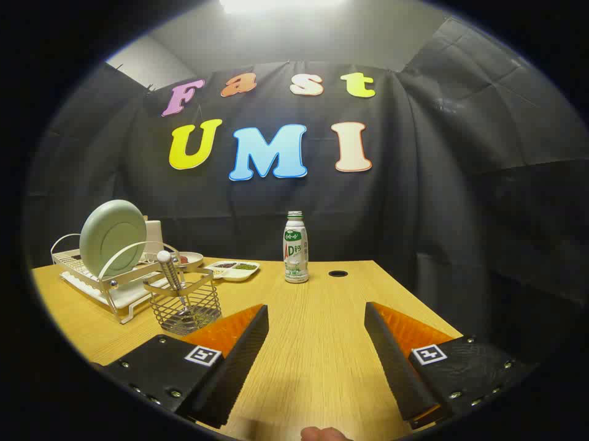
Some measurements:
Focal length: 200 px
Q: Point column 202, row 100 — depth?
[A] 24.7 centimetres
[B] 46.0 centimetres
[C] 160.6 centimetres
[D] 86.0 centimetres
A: D
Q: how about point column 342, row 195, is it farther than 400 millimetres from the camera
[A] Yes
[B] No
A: A
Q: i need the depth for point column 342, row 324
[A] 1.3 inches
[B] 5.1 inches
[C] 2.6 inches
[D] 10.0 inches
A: D
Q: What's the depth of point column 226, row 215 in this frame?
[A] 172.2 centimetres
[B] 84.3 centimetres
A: B
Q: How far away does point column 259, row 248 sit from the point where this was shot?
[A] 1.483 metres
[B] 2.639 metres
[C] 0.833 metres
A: C
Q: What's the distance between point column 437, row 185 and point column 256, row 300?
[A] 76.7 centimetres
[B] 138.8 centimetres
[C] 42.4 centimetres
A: A
